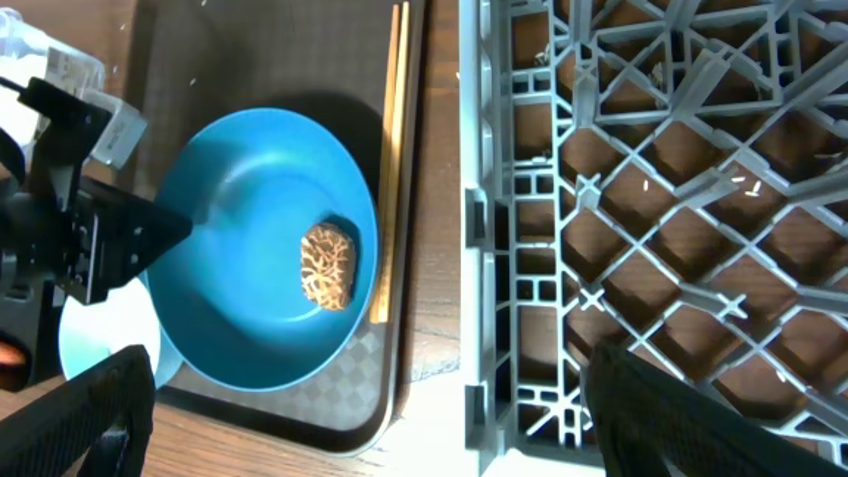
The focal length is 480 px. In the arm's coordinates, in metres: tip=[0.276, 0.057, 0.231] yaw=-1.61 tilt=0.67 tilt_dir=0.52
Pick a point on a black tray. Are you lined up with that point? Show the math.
Black tray: pixel (262, 21)
Spot straight below the gripper: (513, 308)
Error right in the picture ~ -0.209 m
Error up in the picture ~ 0.241 m
Picture right, in the arm's axes = (cos(yaw), sin(yaw)) = (cos(-1.61), sin(-1.61)) = (-0.039, -0.999)
Picture up, in the arm's axes = (-sin(yaw), cos(yaw)) = (0.999, -0.039)
Move = error right * picture right + error up * picture up = -0.209 * (-0.039, -0.999) + 0.241 * (0.999, -0.039) = (0.249, 0.199) m
Goal = tip + move = (0.276, 0.057) + (0.249, 0.199) = (0.525, 0.256) m
Length of the move = sqrt(0.249**2 + 0.199**2) = 0.319 m
Lined up (within 0.02 m)? 0.319 >= 0.02, so no
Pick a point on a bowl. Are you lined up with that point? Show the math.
Bowl: pixel (265, 177)
Spot straight below the gripper: (513, 308)
Error right in the picture ~ -0.197 m
Error up in the picture ~ 0.099 m
Picture right, in the arm's axes = (cos(yaw), sin(yaw)) = (cos(-1.61), sin(-1.61)) = (-0.039, -0.999)
Picture up, in the arm's axes = (-sin(yaw), cos(yaw)) = (0.999, -0.039)
Move = error right * picture right + error up * picture up = -0.197 * (-0.039, -0.999) + 0.099 * (0.999, -0.039) = (0.107, 0.193) m
Goal = tip + move = (0.276, 0.057) + (0.107, 0.193) = (0.383, 0.250) m
Length of the move = sqrt(0.107**2 + 0.193**2) = 0.221 m
Lined up (within 0.02 m)? 0.221 >= 0.02, so no
